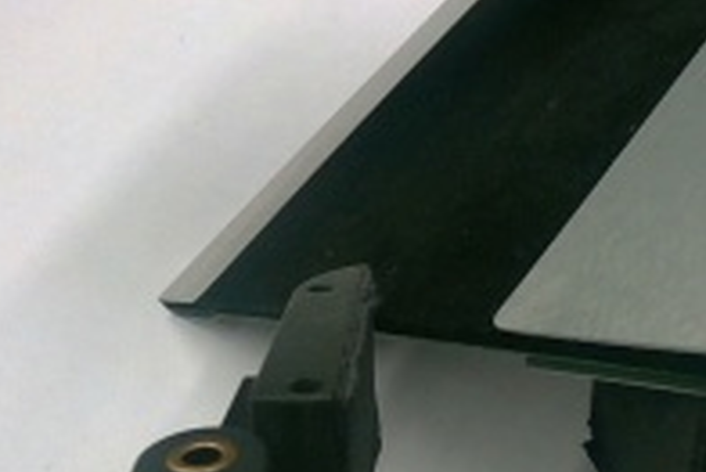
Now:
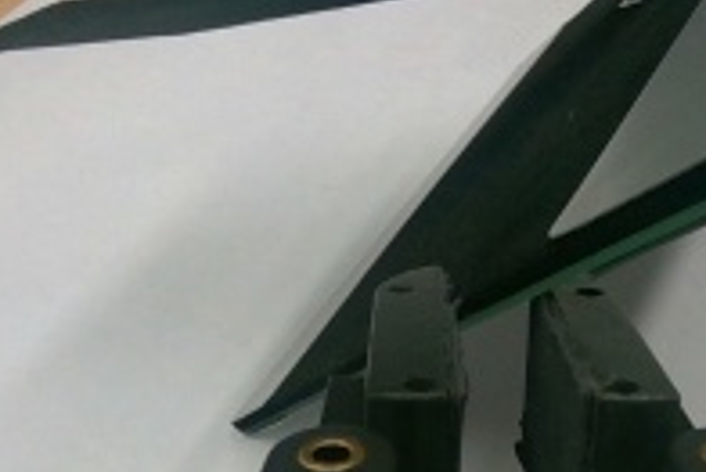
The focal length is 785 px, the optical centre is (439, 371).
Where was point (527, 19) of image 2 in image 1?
out of view
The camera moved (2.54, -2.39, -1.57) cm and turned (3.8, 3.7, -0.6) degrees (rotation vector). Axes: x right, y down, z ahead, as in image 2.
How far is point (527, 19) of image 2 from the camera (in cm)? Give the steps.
Same point in image 1: out of view, so can't triangulate
Depth by eye ≈ 29.2 cm
